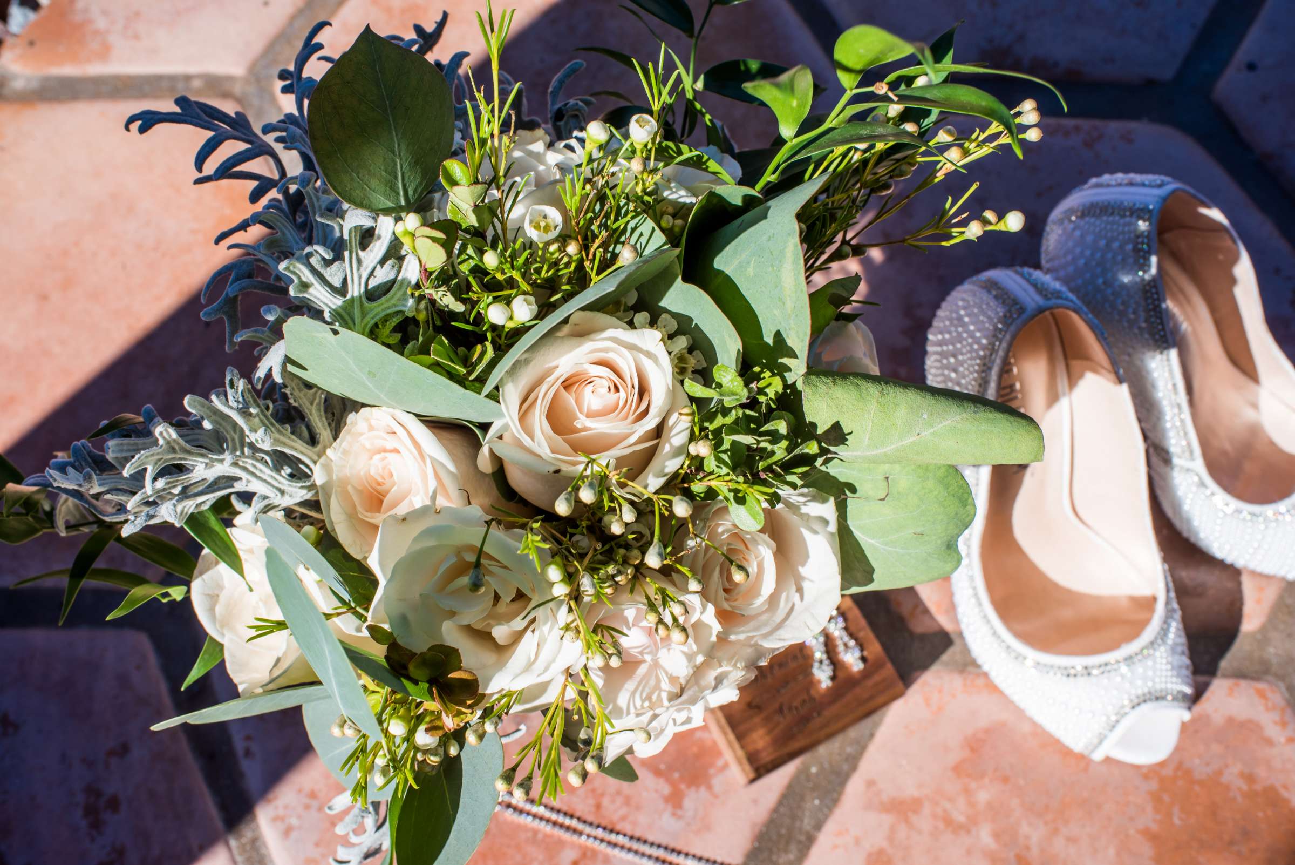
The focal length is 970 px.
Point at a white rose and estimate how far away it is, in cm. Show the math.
Position in the image: (460, 613)
Endpoints: (382, 530), (566, 670)
Apparent size = √((566 - 382)² + (670 - 530)²) = 231 px
True size ≈ 8.0 cm
Distance from the camera = focal length × true size / apparent size = 970 × 8.0 / 231 = 33.6 cm
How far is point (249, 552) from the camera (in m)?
0.397
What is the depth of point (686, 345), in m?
0.358
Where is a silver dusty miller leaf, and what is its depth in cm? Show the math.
Position in the image: (205, 456)
Endpoints: (29, 479), (340, 423)
Apparent size = √((340 - 29)² + (479 - 423)²) = 316 px
True size ≈ 12.6 cm
Distance from the camera = focal length × true size / apparent size = 970 × 12.6 / 316 = 38.7 cm
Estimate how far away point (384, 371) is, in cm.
34.3
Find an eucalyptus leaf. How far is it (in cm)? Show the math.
Position in the image: (917, 421)
Endpoints: (803, 403), (1041, 444)
Apparent size = √((1041 - 803)² + (444 - 403)²) = 242 px
True size ≈ 8.7 cm
Distance from the camera = focal length × true size / apparent size = 970 × 8.7 / 242 = 34.9 cm
